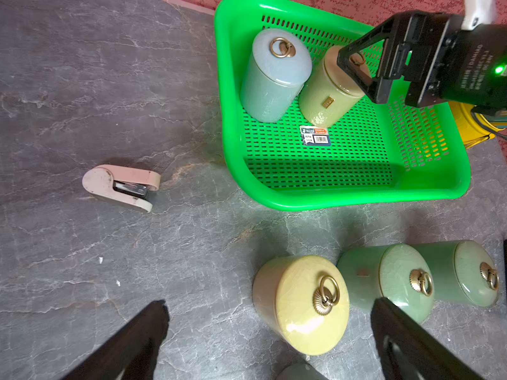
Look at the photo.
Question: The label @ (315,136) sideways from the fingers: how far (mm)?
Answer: 78 right

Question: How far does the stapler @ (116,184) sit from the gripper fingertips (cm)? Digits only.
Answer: 21.7

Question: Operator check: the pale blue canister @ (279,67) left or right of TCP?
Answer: right

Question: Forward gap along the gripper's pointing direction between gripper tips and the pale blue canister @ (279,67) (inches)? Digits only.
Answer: 8.9

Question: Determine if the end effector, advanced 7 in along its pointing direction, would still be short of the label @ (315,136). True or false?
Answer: true

